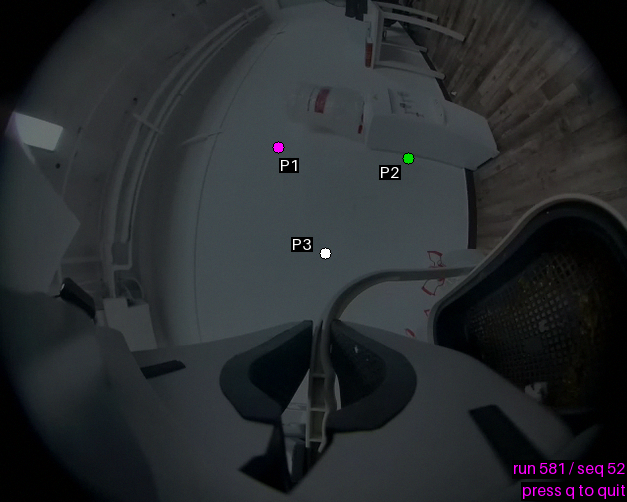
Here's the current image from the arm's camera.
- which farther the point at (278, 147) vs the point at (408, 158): The point at (278, 147).
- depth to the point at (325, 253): 860 millimetres.
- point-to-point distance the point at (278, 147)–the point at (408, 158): 874 millimetres.
